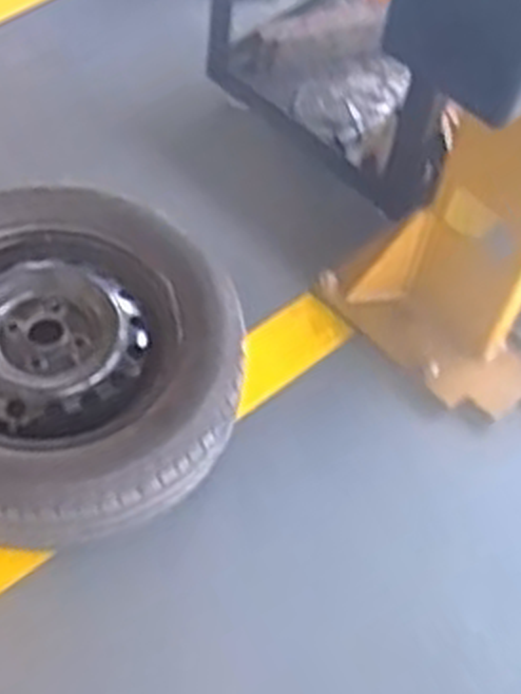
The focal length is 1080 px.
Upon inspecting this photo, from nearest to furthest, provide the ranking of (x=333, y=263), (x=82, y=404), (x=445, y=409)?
(x=82, y=404) < (x=445, y=409) < (x=333, y=263)

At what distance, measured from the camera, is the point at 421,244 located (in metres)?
1.65

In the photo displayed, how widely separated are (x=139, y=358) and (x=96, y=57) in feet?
2.33

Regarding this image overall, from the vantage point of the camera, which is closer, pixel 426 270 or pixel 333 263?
pixel 426 270

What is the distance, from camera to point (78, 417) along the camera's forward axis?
146.7 centimetres

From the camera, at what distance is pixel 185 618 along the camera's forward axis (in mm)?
1507

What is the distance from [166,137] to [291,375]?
0.52 m

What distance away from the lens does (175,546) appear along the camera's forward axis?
5.054 ft

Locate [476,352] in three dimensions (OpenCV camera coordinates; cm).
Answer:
(33.3, 0.9, 168.7)

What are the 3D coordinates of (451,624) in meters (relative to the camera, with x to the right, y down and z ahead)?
(0.260, 0.379, 1.481)

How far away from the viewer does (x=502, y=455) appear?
63.30 inches

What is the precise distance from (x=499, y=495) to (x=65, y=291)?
27.33 inches

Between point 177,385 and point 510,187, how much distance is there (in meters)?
0.55

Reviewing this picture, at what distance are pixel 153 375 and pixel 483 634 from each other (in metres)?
0.57

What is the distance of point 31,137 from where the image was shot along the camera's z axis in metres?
1.91

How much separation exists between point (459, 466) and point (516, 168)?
43.6 centimetres

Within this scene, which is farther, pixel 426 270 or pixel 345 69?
pixel 345 69

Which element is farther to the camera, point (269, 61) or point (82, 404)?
point (269, 61)

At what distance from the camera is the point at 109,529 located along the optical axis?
1.46 meters

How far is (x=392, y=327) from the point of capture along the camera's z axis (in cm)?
171.4

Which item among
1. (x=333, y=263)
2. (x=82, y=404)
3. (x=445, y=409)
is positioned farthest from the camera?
(x=333, y=263)

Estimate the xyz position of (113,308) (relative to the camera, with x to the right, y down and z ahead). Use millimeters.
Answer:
(-210, -54, 1527)

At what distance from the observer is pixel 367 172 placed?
72.34 inches
